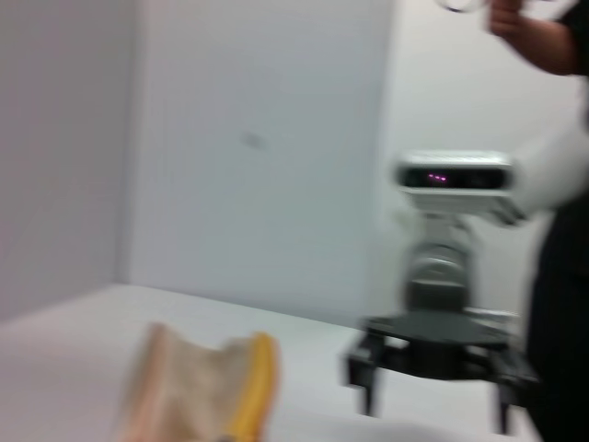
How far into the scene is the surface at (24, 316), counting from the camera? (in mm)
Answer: 709 millimetres.
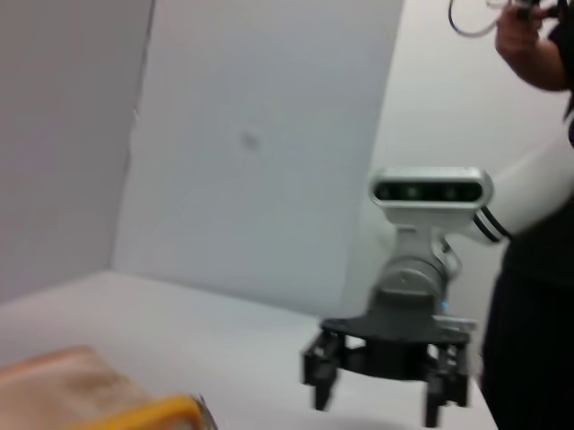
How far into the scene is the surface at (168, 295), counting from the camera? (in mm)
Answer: 862 millimetres.
